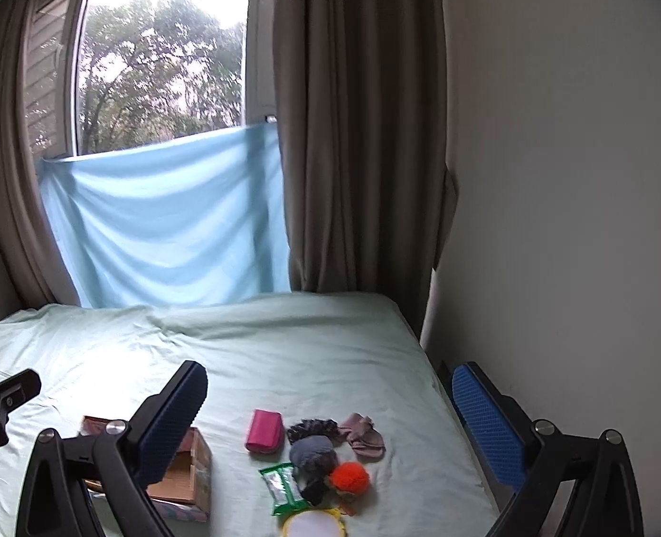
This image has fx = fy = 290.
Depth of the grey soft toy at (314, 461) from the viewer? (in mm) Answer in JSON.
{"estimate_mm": 443}
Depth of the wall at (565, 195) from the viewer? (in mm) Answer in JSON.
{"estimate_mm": 423}
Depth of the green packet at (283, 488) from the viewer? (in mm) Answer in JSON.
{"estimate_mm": 416}
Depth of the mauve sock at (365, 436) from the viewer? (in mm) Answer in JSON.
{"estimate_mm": 519}
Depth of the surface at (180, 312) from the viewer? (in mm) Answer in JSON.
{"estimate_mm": 877}
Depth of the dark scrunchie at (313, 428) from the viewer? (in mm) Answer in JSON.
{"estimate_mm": 530}
